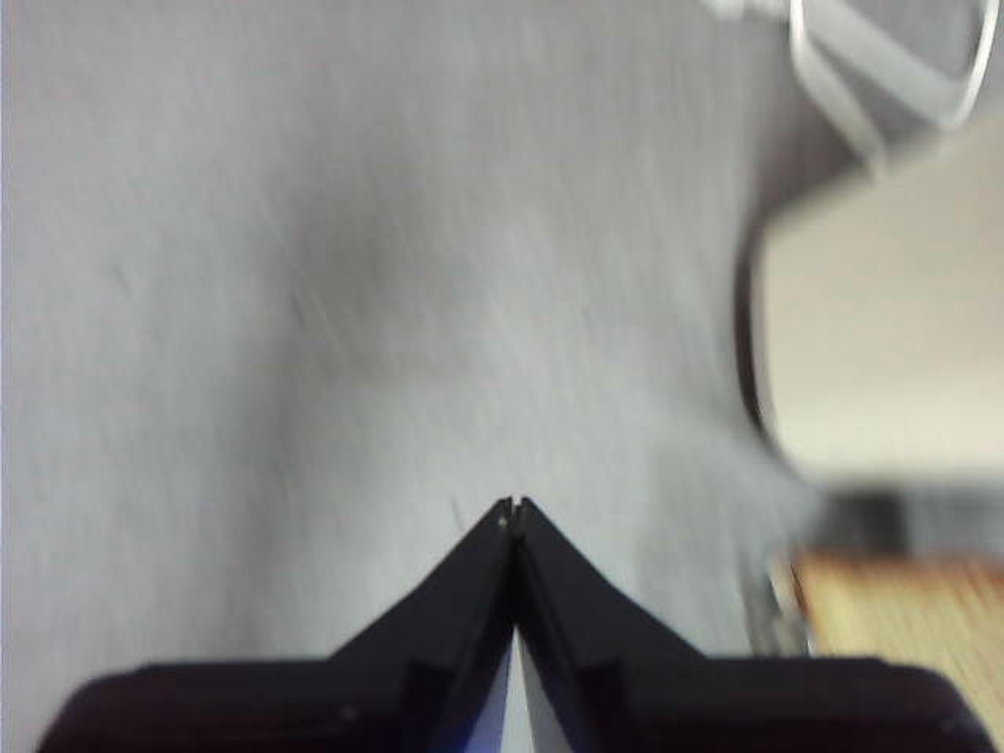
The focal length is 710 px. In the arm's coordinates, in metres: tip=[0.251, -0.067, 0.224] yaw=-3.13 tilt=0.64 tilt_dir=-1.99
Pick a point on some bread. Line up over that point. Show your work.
Bread: at (910, 629)
Where the gripper would land: (377, 542)
Error right in the image ≈ 0.239 m
Error up in the image ≈ -0.042 m
Image right, in the arm's axes = (cos(yaw), sin(yaw)) = (cos(-3.13), sin(-3.13)) = (-1.000, -0.012)
Image up, in the arm's axes = (-sin(yaw), cos(yaw)) = (0.012, -1.000)
Move = error right * image right + error up * image up = 0.239 * (-1.000, -0.012) + (-0.042) * (0.012, -1.000) = (-0.240, 0.039) m
Target = tip + move = (0.251, -0.067) + (-0.240, 0.039) = (0.011, -0.028) m
Distance to move = sqrt((-0.240)^2 + 0.039^2) = 0.243 m
Lined up already (within 0.02 m)? 0.243 >= 0.02, so no
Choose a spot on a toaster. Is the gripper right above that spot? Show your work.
Toaster: at (879, 330)
Where the gripper would land: (377, 542)
Error right in the image ≈ 0.192 m
Error up in the image ≈ 0.085 m
Image right, in the arm's axes = (cos(yaw), sin(yaw)) = (cos(-3.13), sin(-3.13)) = (-1.000, -0.012)
Image up, in the arm's axes = (-sin(yaw), cos(yaw)) = (0.012, -1.000)
Move = error right * image right + error up * image up = 0.192 * (-1.000, -0.012) + 0.085 * (0.012, -1.000) = (-0.191, -0.087) m
Target = tip + move = (0.251, -0.067) + (-0.191, -0.087) = (0.060, -0.154) m
Distance to move = sqrt((-0.191)^2 + (-0.087)^2) = 0.210 m
Lined up (within 0.02 m)? 0.210 >= 0.02, so no
